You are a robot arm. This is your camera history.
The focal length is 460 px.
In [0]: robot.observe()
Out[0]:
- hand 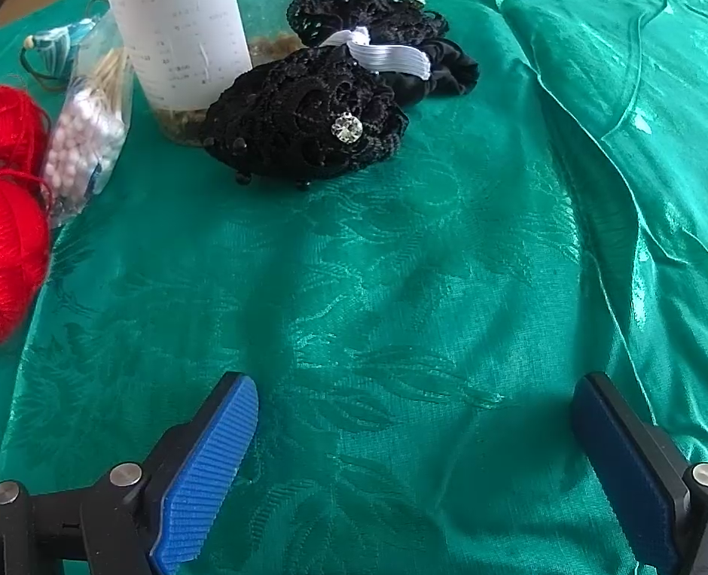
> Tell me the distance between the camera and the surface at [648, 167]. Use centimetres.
15.2 cm
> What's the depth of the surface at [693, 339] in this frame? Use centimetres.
11.2 cm
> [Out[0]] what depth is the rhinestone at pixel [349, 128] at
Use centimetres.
12.9 cm
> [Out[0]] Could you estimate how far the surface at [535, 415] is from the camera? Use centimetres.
11.1 cm
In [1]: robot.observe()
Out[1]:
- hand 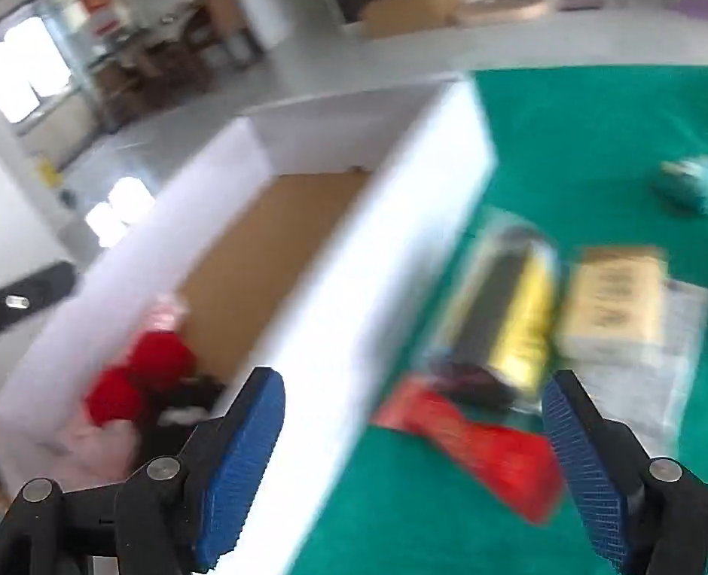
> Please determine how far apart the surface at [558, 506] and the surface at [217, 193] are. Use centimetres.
45.4 cm
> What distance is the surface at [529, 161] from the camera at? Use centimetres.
40.3 cm
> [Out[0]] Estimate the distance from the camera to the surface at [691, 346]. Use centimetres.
11.2 cm
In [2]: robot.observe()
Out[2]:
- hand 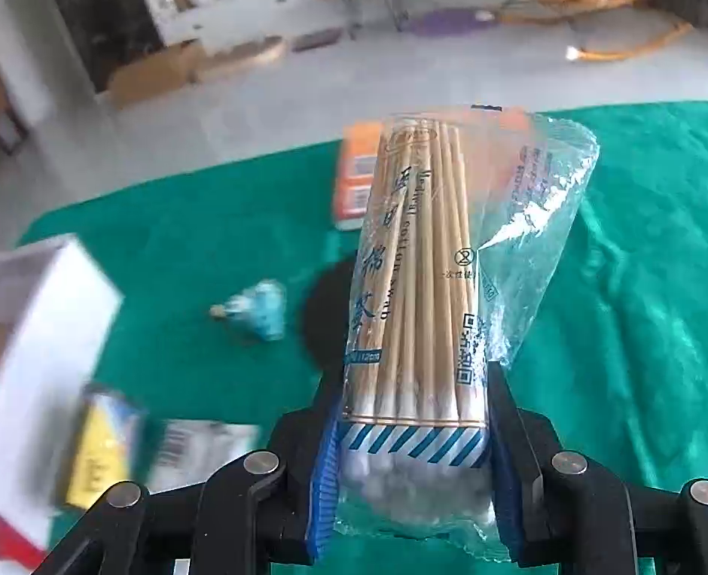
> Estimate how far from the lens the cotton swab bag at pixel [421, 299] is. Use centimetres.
11.2 cm
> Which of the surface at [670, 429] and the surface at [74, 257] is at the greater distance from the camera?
the surface at [74, 257]
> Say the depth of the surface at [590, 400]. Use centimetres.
27.7 cm
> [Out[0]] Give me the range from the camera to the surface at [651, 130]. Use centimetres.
16.5 cm
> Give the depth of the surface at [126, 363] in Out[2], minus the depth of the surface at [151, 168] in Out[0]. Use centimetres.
22.9 cm
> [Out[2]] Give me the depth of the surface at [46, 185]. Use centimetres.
229.0 cm
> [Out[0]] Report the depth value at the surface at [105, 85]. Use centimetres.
15.5 cm
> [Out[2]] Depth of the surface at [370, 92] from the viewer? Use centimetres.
180.8 cm
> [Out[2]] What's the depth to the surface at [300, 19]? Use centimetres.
243.0 cm
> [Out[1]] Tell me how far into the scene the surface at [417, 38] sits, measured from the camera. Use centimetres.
250.8 cm
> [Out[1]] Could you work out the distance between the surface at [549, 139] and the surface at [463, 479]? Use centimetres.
33.7 cm
